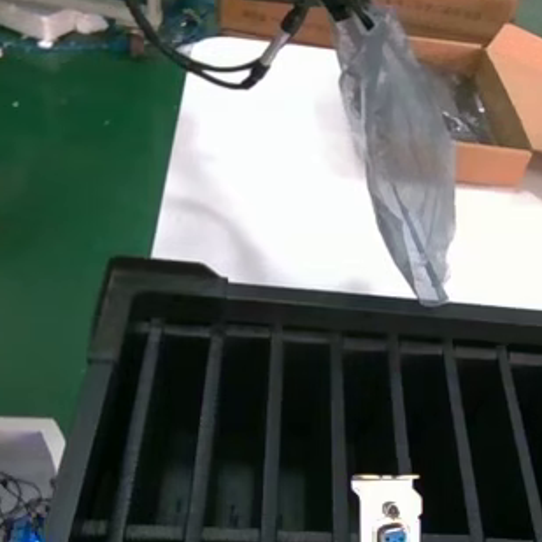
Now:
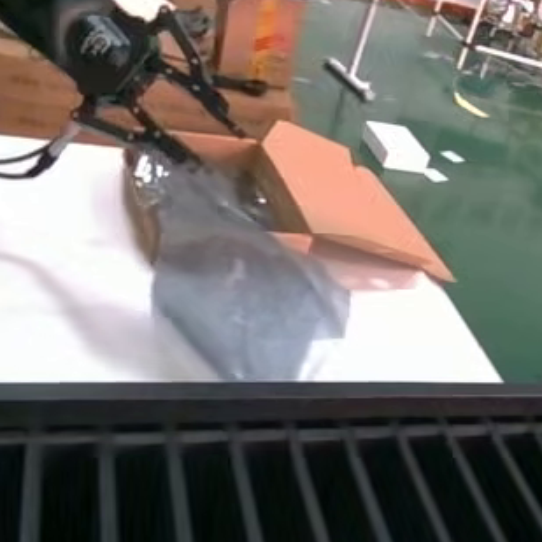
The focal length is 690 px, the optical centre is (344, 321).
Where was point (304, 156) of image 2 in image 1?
[530, 66]
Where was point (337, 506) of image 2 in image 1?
[539, 428]
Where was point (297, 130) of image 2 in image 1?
[524, 35]
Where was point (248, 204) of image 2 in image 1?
[467, 113]
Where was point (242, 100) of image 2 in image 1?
out of view
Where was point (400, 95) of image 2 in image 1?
out of view
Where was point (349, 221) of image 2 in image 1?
out of view
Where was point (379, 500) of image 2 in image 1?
out of view
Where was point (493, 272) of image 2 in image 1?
out of view
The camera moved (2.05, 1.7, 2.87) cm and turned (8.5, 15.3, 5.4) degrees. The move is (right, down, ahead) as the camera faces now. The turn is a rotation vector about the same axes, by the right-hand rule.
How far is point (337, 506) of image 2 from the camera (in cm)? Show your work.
Same point in image 1: (539, 428)
Lens distortion: small
With the camera's turn undone = (539, 428) rotated by (-8.5, -15.3, -5.4) degrees = (367, 520)
Parallax in x = 367 - 337 = 30 px
Pixels from centre = 367 - 344 = 23 px
Depth = (focal length * move right - pixels from centre * move ahead) / parallax = (690 * 2.05 - 23 * 2.87) / 30 = (1414.5 - 66.01) / 30 = 1348.49 / 30 = 44.9 cm
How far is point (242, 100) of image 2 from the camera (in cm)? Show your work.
Same point in image 1: out of view, so can't triangulate
Depth by eye ~ 208.0 cm
